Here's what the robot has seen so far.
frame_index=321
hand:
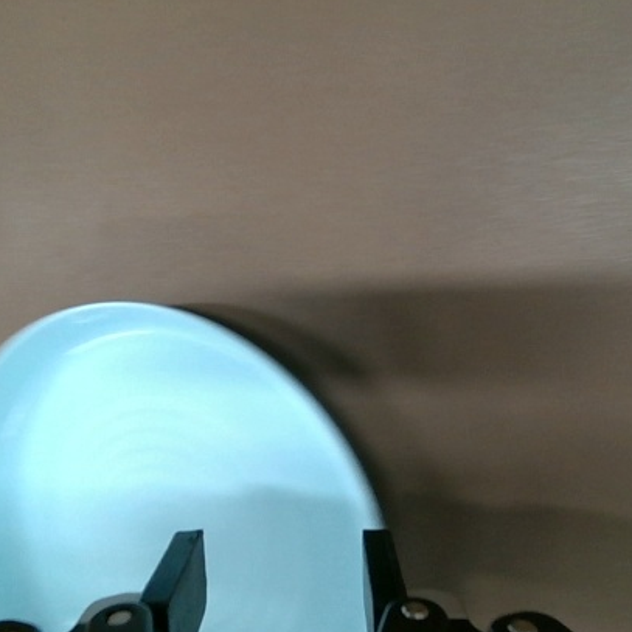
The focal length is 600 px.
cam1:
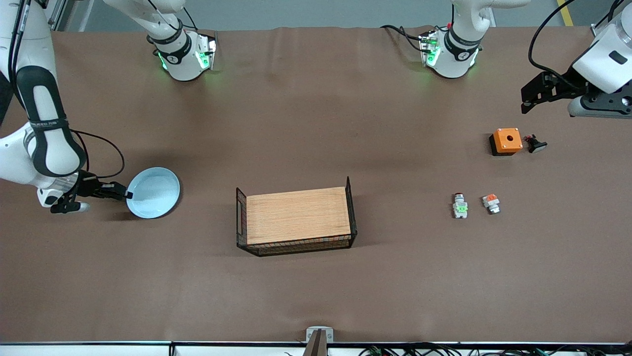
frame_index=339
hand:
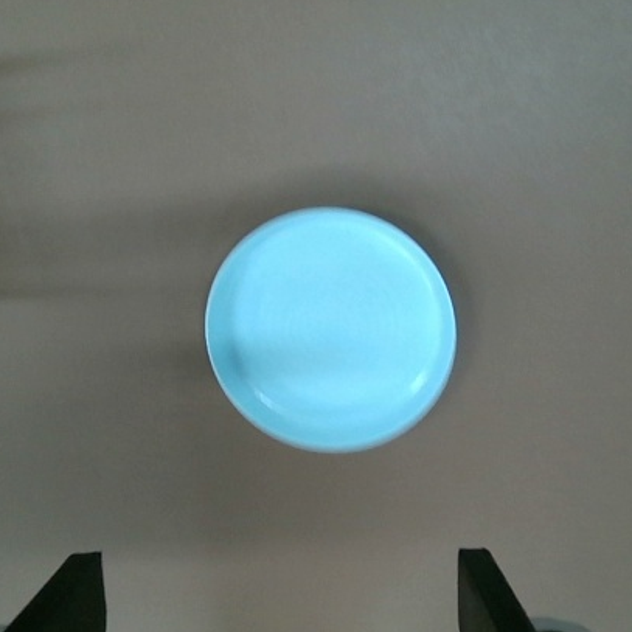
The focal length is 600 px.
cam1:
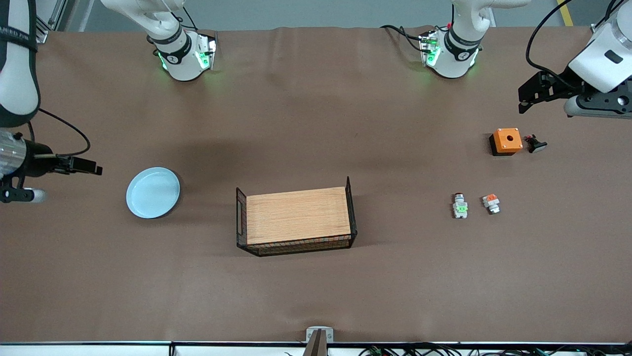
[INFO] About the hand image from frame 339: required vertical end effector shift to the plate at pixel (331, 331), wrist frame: 3.4 cm up
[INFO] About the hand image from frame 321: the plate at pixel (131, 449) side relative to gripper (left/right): left
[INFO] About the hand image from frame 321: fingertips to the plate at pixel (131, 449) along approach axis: 4.6 cm
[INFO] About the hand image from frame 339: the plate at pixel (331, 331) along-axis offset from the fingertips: 30.1 cm
